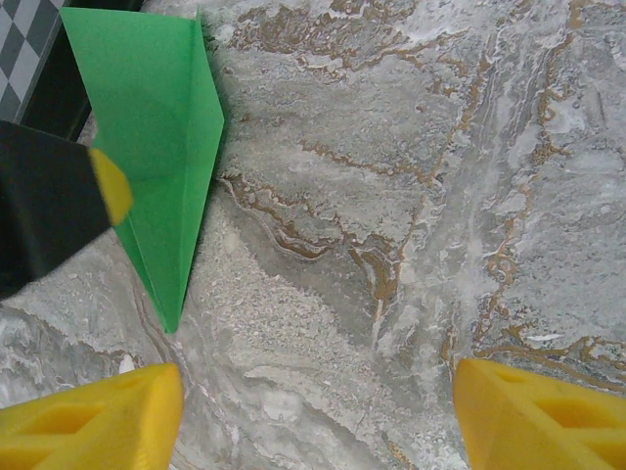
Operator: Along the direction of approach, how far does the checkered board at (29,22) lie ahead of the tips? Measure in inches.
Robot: ~11.4 inches.
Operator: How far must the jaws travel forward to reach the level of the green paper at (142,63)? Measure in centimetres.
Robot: ~18.3 centimetres.
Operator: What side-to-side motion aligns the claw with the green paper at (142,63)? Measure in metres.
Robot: 0.104 metres left.
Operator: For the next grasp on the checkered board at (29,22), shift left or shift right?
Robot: Left.
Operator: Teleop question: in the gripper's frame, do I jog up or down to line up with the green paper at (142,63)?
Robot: Up.
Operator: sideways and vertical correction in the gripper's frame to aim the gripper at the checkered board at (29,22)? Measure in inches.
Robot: 9.2 inches left and 3.8 inches up.
